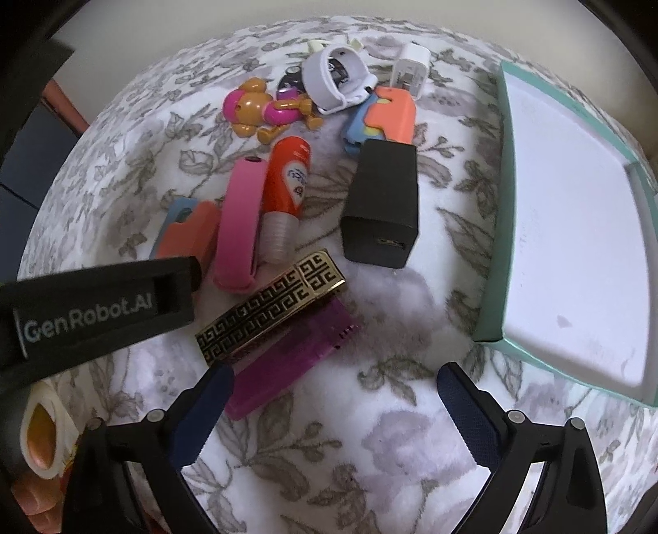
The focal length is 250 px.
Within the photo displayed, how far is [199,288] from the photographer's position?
13.6 centimetres

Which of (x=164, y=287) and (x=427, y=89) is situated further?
(x=427, y=89)

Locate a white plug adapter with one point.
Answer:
(411, 71)

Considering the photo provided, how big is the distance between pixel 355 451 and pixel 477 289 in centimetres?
10.4

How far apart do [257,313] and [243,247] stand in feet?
0.10

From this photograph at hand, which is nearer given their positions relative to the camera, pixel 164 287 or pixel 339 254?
pixel 164 287

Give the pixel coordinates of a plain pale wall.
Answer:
(164, 24)

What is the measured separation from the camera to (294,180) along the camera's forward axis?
124 mm

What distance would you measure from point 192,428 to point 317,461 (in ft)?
0.22

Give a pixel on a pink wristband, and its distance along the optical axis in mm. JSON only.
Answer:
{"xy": [241, 224], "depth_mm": 94}

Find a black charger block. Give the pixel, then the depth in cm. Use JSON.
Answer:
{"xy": [382, 205], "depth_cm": 9.1}

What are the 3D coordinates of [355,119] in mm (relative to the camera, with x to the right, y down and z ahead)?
(14, -107, 132)

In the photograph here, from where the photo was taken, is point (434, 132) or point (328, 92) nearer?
point (328, 92)

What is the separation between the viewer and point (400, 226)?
0.09 m

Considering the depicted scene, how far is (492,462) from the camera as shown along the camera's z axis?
54mm

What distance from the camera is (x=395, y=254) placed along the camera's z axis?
0.11 metres

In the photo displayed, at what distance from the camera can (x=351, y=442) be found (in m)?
0.11

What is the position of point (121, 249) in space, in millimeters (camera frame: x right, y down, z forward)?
(-177, -33, 155)

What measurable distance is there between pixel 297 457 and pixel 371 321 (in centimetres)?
8.0

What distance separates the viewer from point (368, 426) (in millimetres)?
108

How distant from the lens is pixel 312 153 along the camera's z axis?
15.1cm
